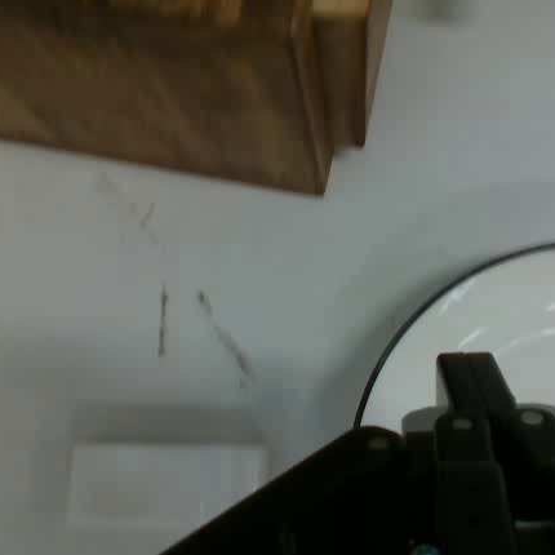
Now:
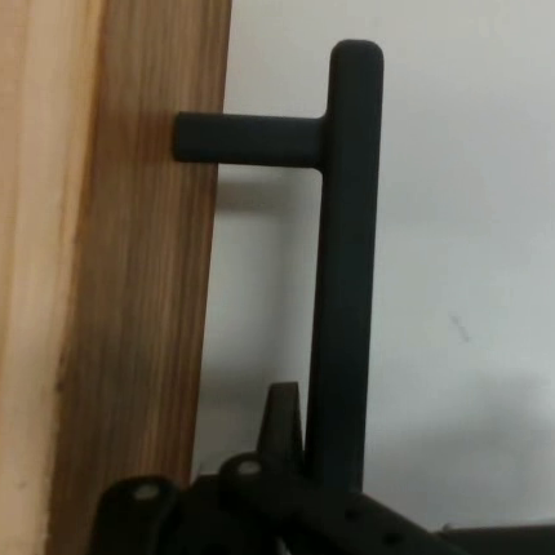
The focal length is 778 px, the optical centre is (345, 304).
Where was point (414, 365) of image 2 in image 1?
out of view
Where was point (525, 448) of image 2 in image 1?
out of view
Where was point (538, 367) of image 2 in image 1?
out of view
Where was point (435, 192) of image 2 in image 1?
out of view
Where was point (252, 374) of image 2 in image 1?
out of view
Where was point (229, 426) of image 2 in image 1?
out of view
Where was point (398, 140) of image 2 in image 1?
out of view
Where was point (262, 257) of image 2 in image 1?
out of view
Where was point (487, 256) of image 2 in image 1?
out of view
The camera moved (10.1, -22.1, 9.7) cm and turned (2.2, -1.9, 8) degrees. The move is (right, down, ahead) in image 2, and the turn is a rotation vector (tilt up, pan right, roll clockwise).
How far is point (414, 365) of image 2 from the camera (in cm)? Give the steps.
Same point in image 1: out of view, so can't triangulate
Estimated depth ≈ 25.6 cm
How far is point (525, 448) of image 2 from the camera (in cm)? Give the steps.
Same point in image 1: out of view, so can't triangulate
Estimated depth ≈ 24.9 cm
